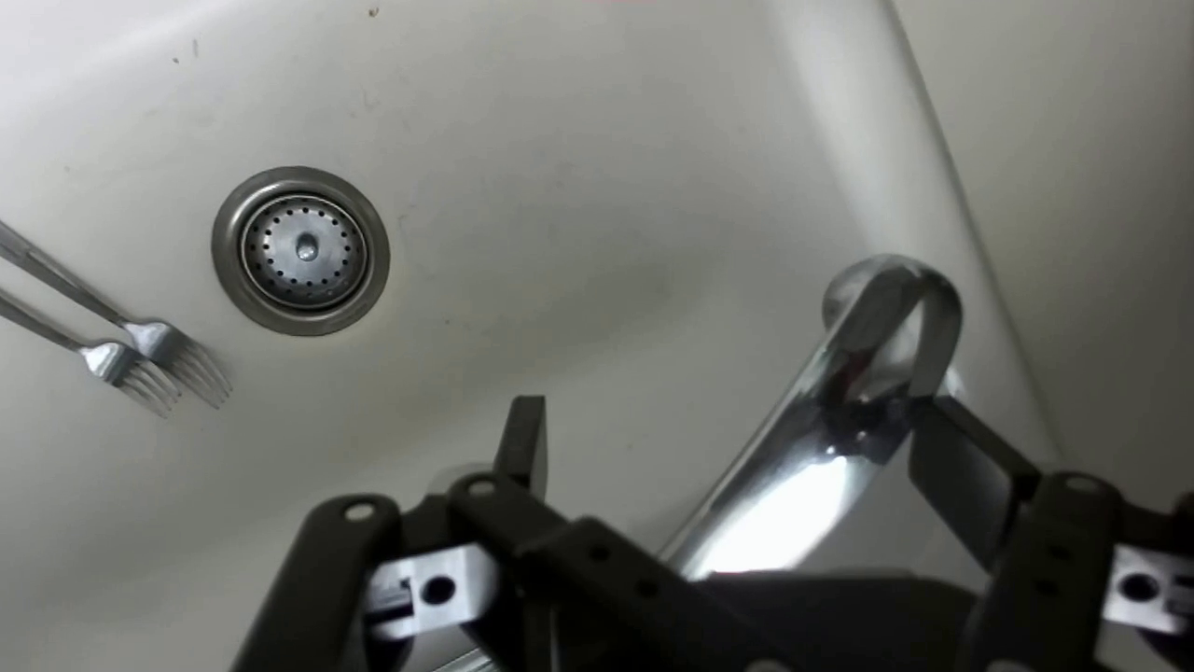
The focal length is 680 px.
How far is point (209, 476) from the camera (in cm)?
47.0
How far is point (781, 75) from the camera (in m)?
0.317
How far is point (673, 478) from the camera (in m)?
0.498
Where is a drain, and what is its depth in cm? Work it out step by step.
Position in the image: (300, 245)
Edge pixels: (212, 251), (388, 251)
Size in pixels = 388 - 212 = 176 px
Physical size ≈ 11.5 cm
Depth = focal length * physical size / size in pixels = 680 * 11.5 / 176 = 44.4 cm
